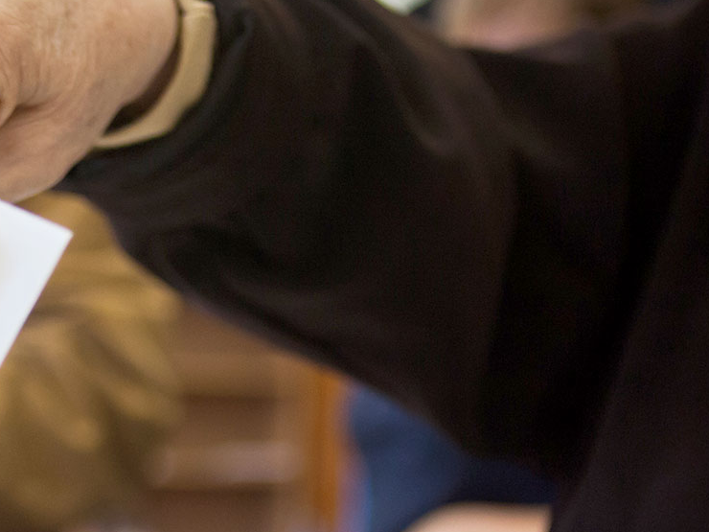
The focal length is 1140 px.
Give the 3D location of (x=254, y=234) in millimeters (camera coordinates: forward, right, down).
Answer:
(506, -45, -14)

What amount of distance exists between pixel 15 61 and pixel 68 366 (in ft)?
2.25

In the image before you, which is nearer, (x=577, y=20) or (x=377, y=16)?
(x=377, y=16)

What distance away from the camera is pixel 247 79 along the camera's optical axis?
0.44 metres

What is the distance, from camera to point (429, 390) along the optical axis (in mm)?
603

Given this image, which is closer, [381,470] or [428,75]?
[428,75]

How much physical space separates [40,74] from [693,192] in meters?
0.38

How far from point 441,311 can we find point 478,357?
0.14 ft

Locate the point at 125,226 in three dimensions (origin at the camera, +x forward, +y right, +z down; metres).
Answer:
(0.49, -0.10, -0.02)

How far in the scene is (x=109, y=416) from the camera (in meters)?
1.00

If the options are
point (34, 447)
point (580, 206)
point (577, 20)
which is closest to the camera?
point (580, 206)

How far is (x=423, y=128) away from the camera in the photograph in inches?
21.2

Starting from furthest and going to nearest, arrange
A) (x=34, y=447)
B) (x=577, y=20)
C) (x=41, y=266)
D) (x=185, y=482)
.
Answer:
1. (x=185, y=482)
2. (x=577, y=20)
3. (x=34, y=447)
4. (x=41, y=266)

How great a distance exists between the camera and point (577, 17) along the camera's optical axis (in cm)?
141

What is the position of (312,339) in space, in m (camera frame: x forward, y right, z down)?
(0.58, -0.02, 0.04)

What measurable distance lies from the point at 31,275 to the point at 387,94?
1.03 feet

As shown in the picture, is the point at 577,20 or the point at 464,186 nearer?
the point at 464,186

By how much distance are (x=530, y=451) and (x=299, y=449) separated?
123 inches

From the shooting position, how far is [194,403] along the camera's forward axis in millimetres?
3709

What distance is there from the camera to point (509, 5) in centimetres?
144

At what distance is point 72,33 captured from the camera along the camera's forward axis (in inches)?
13.9

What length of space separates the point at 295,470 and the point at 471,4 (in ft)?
8.03

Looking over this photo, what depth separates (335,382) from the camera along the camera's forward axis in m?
3.67
